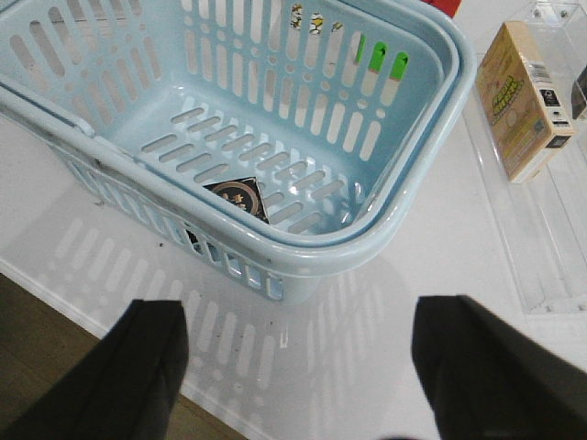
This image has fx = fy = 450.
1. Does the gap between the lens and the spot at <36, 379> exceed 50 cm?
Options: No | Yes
Yes
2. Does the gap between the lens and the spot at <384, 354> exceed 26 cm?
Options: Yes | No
Yes
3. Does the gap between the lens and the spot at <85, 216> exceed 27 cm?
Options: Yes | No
Yes
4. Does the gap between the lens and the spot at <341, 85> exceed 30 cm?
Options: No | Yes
Yes
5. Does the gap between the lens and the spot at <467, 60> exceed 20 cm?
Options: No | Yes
Yes
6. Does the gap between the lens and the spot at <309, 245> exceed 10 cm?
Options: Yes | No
Yes
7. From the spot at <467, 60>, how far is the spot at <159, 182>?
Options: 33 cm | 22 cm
22 cm
